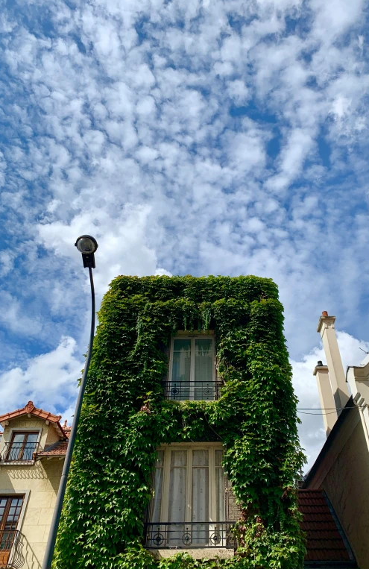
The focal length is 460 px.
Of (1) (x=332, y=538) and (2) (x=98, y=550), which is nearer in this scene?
(2) (x=98, y=550)

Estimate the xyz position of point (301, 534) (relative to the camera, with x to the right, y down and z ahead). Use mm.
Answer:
(2840, 6067, 11172)

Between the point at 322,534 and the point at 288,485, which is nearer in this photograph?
the point at 288,485

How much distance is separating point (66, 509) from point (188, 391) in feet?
14.8

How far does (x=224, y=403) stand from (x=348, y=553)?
6200 mm

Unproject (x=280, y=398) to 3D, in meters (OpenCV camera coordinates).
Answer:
(2.68, 3.19, 12.89)

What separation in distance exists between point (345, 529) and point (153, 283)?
9.97 metres

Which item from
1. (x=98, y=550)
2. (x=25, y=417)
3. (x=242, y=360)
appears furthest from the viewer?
(x=25, y=417)

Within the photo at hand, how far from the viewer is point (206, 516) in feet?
38.5

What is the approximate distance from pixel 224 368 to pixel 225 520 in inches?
160

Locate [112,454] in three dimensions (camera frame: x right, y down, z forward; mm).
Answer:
(-1914, 4508, 12225)

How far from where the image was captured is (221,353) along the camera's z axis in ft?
46.2

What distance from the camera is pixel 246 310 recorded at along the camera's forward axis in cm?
1489

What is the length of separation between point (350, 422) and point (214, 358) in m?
4.62

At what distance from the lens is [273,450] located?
39.7 feet

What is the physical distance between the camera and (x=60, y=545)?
10.9 m

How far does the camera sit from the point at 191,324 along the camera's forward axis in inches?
588

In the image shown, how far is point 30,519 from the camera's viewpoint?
15005 millimetres

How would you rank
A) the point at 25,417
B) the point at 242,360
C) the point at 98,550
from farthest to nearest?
the point at 25,417, the point at 242,360, the point at 98,550

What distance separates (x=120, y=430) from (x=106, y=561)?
306 centimetres

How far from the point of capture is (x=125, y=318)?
1493 centimetres

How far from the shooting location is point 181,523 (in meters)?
11.5

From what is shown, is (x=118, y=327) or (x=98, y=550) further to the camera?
(x=118, y=327)
